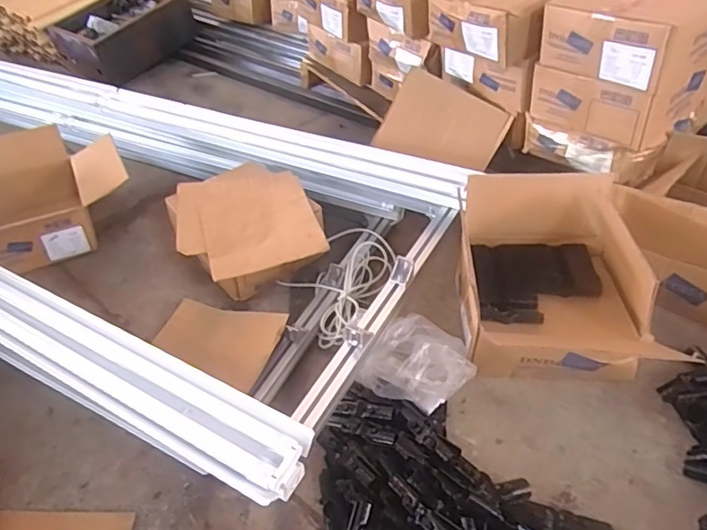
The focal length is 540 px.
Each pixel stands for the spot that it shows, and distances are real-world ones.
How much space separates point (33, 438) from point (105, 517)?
9.79 inches

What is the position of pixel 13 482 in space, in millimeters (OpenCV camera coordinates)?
(-633, 404, 969)

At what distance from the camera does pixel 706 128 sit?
1740mm

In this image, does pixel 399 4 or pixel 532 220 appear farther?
pixel 399 4

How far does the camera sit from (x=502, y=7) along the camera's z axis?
48.82 inches

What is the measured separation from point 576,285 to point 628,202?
205mm

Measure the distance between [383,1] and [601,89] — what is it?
653 mm

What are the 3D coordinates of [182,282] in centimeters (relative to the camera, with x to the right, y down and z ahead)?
(-42.5, 4.4, 131.4)

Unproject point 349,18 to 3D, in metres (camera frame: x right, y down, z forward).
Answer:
(-0.016, -0.780, 1.701)

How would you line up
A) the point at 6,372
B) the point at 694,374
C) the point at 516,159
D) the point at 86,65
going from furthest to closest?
the point at 86,65 → the point at 516,159 → the point at 6,372 → the point at 694,374

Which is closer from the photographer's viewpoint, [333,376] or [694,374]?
[333,376]

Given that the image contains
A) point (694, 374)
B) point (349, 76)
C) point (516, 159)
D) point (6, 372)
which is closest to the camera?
point (694, 374)

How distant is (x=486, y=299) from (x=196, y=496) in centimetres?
65.6

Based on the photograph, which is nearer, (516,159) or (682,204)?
(682,204)

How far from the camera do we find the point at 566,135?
132.2 cm

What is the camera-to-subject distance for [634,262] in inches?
38.43

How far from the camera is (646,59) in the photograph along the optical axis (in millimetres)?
1098

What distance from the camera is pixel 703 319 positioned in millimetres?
1149

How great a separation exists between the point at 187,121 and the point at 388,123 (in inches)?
27.91

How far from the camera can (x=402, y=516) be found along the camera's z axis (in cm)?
83.8

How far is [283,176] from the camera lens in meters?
1.374

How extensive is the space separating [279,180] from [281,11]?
4.489 ft

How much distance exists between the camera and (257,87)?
7.179 ft
